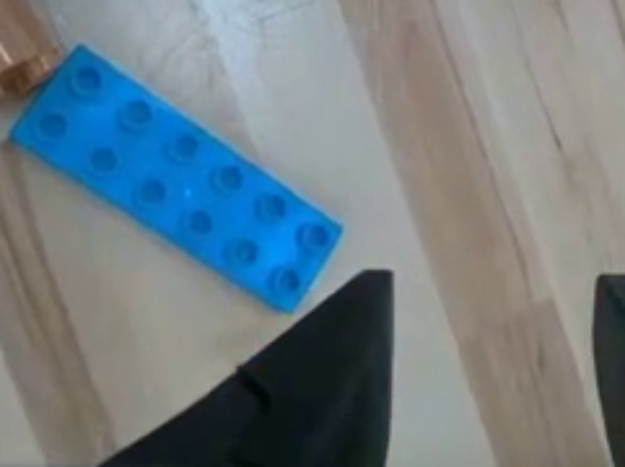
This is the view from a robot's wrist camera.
What's the grasp width for the blue brick? Answer in cm.
3.1 centimeters
Before I go further, how long is the blue brick? Answer in cm.
9.6 centimeters
